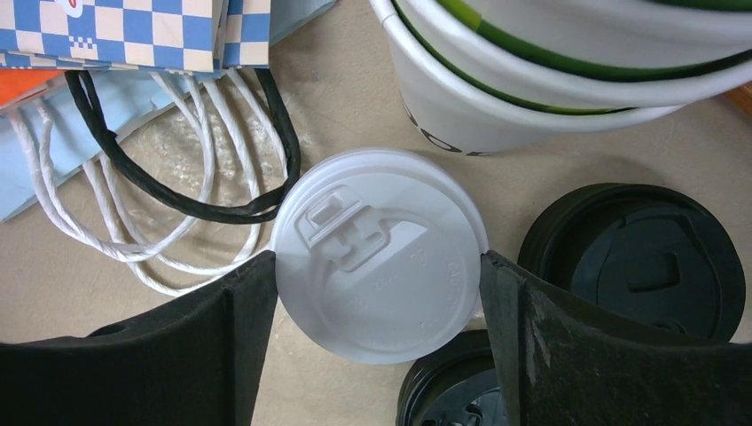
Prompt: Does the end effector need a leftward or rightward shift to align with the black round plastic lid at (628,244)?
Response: right

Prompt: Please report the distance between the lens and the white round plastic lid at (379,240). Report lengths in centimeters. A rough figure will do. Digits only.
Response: 14

